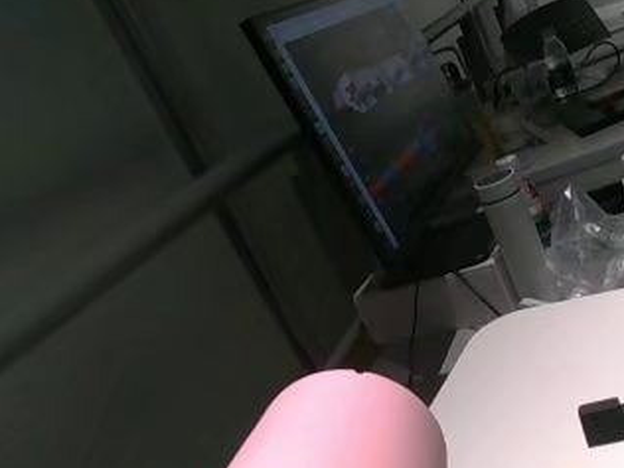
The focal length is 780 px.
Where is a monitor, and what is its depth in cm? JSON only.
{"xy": [350, 62], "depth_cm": 114.0}
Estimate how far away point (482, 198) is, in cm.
115.1
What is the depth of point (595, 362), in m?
0.679
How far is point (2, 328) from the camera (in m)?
0.700
